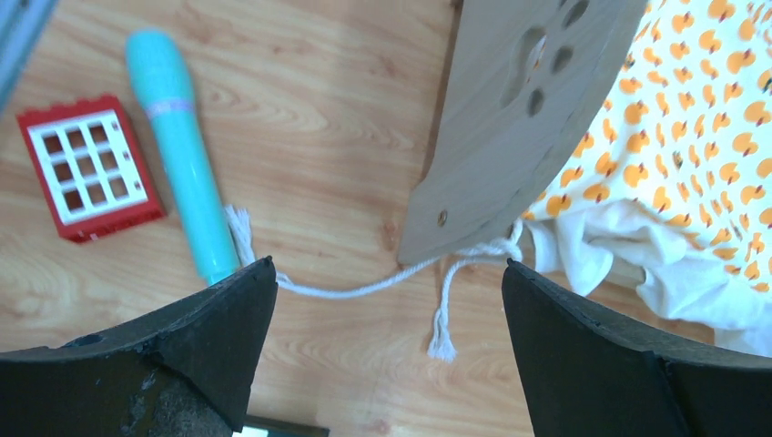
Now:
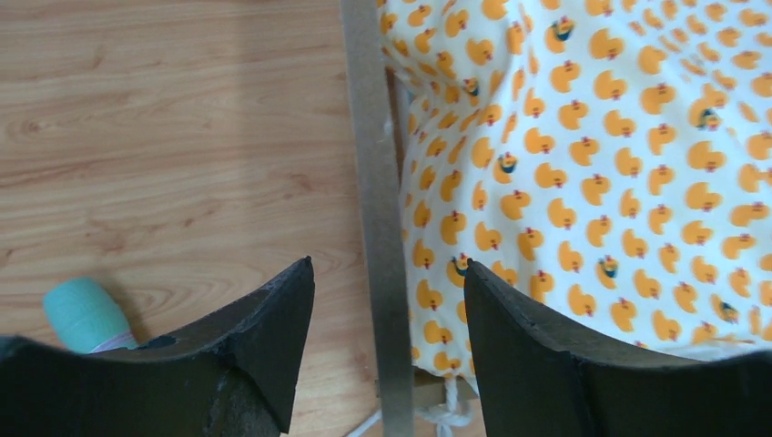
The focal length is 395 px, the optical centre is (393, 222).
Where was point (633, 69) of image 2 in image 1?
[734, 32]
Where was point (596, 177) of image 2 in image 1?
[689, 93]
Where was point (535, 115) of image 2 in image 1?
[655, 38]
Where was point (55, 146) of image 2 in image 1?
out of view
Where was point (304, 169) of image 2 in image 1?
[393, 57]
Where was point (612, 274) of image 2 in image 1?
[681, 164]
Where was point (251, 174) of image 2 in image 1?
[347, 39]
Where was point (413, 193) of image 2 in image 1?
hidden
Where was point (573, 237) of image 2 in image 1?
[666, 122]
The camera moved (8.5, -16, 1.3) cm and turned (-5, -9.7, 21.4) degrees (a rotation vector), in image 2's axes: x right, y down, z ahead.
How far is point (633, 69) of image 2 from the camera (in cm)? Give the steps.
Same point in image 1: (734, 32)
Lens distortion: small
Without the rotation = (734, 32) rotated by (5, 9.7, -21.4) degrees = (769, -207)
Disparity in y = -207 - 69 = -276 px
Pixels from centre = -207 - 222 = -429 px
Depth = (focal length * move down - pixels from centre * move ahead) / disparity = (395 * (-16) - (-429) * 1.3) / (-276) = (-6320 - (-557.7)) / (-276) = -5762.3 / (-276) = 20.9 cm
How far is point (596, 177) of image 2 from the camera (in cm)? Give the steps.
Same point in image 1: (689, 93)
Lens distortion: small
Without the rotation = (689, 93) rotated by (5, 9.7, -21.4) degrees = (733, -104)
Disparity in y = -104 - 177 = -281 px
Pixels from centre = -104 - 222 = -326 px
Depth = (focal length * move down - pixels from centre * move ahead) / disparity = (395 * (-16) - (-326) * 1.3) / (-281) = (-6320 - (-423.8)) / (-281) = -5896.2 / (-281) = 21.0 cm
